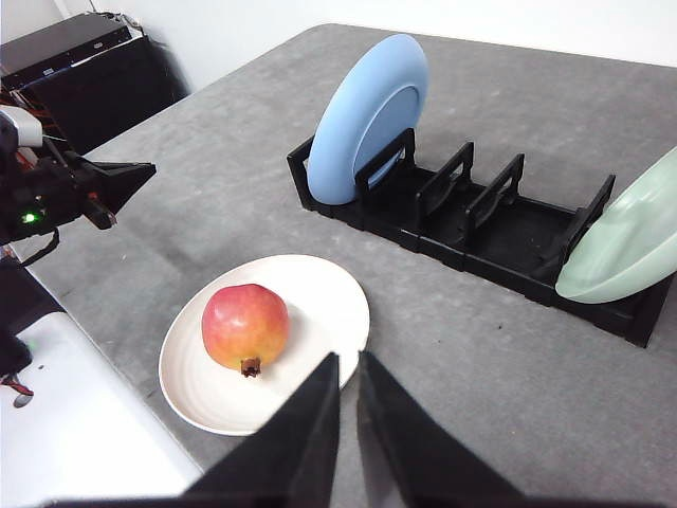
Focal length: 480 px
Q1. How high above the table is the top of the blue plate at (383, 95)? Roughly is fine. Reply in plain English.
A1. The top of the blue plate at (383, 95) is 18cm above the table.

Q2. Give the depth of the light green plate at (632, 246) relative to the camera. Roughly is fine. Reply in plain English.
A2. The light green plate at (632, 246) sits 42cm from the camera.

